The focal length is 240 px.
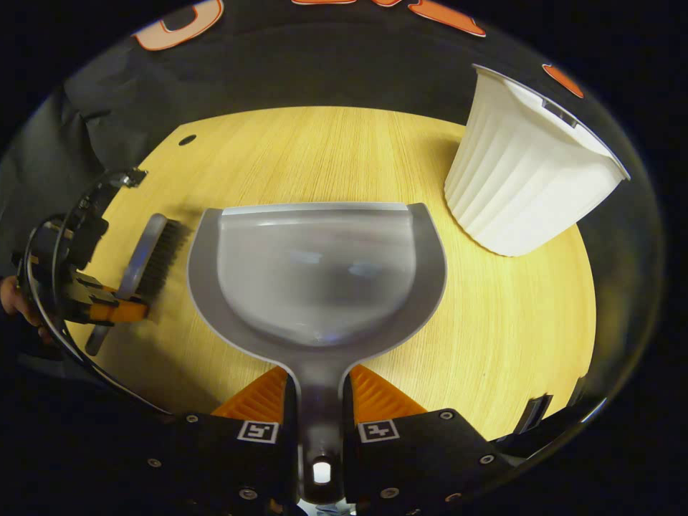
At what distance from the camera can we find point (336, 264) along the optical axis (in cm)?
18.5

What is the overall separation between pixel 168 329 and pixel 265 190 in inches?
9.76

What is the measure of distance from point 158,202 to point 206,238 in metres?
0.285

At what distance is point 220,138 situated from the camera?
393mm

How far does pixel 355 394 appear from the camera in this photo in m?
0.097

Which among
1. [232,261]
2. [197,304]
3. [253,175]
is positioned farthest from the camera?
[253,175]

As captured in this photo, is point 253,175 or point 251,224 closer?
point 251,224

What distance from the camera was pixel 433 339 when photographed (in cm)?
19.8

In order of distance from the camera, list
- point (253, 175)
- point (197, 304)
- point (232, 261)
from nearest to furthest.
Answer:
point (197, 304), point (232, 261), point (253, 175)

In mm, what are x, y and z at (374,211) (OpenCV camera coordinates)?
(27, -45, 194)

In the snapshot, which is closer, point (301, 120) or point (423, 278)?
point (423, 278)

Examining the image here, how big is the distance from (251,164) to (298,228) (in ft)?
0.783

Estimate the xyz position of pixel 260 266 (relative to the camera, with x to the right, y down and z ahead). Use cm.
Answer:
(-6.8, 0.8, 17.8)

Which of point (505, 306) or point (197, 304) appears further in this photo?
point (505, 306)

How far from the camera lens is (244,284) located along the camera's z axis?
16.9 cm

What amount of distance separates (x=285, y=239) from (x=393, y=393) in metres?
0.153

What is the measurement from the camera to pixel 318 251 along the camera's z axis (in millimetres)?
188

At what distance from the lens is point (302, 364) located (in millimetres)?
119

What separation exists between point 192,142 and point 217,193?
283 millimetres

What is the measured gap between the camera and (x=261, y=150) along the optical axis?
0.354 m

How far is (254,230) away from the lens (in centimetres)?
18.8

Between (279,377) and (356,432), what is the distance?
0.213 ft

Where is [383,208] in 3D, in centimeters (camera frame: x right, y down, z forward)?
(3.6, -4.9, 19.5)
